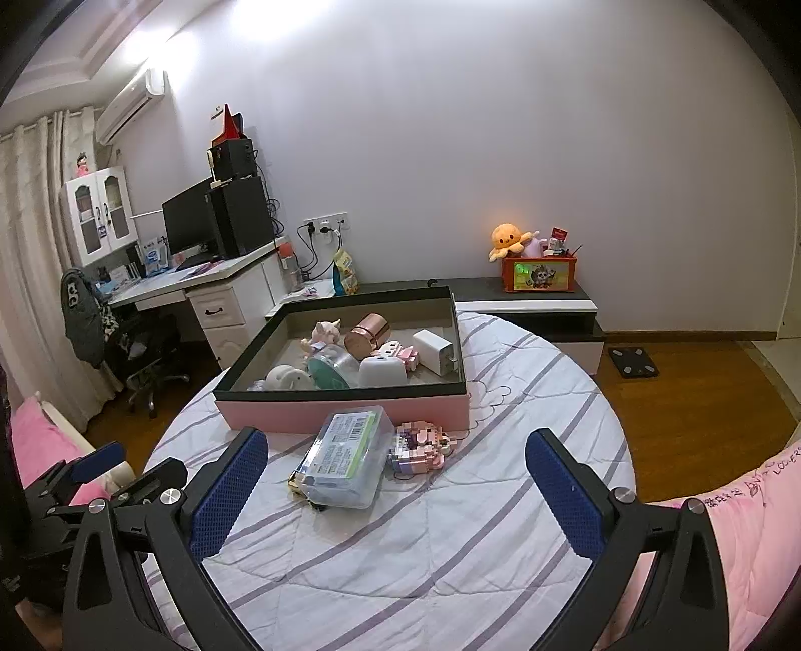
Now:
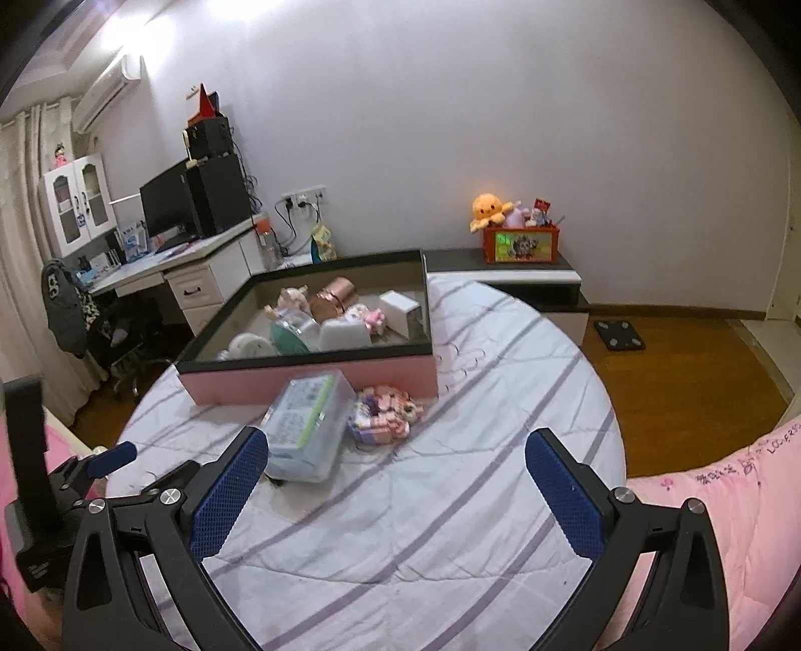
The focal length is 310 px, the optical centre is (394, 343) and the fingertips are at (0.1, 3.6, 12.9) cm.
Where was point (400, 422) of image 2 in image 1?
[435, 454]
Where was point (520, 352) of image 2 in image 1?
[543, 389]
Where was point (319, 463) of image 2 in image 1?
[362, 492]
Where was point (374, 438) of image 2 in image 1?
[412, 468]
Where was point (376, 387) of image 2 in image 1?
[413, 422]
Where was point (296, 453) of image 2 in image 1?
[342, 483]
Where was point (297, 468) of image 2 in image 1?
[342, 497]
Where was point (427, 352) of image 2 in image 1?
[461, 391]
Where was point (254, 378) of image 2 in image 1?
[294, 409]
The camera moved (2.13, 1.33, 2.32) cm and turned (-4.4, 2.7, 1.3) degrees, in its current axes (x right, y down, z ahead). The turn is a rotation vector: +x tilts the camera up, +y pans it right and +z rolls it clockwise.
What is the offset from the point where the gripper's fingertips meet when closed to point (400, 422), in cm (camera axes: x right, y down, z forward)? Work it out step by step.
In image 1: (435, 454)
Lens distortion: too large to triangulate
Depth ≈ 24.0 cm
Right of the camera = (x - centre x) * depth / focal length = (400 - 394) * 24.0 / 310 = 0.5 cm
Down from the camera = (y - centre y) * depth / focal length = (422 - 343) * 24.0 / 310 = 6.1 cm
Offset = (right, down, depth) - fingertips = (0.5, 6.1, 24.0) - (0.1, 3.6, 12.9) = (0.4, 2.5, 11.1) cm
Is that point where the fingertips would close? no
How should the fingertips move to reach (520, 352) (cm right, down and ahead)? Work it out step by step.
In image 1: (543, 389)
Lens distortion: small
Without the rotation = (543, 389) rotated by (4.4, -2.7, -1.3) degrees = (525, 361)
Parallax in y = 361 - 352 = 9 px, too small to triangulate
Depth ≈ 30.4 cm
Right of the camera ≈ 13.2 cm
Down from the camera ≈ 1.0 cm
Offset = (right, down, depth) - fingertips = (13.2, 1.0, 30.4) - (0.1, 3.6, 12.9) = (13.1, -2.6, 17.5) cm
Is that point where the fingertips would close? no
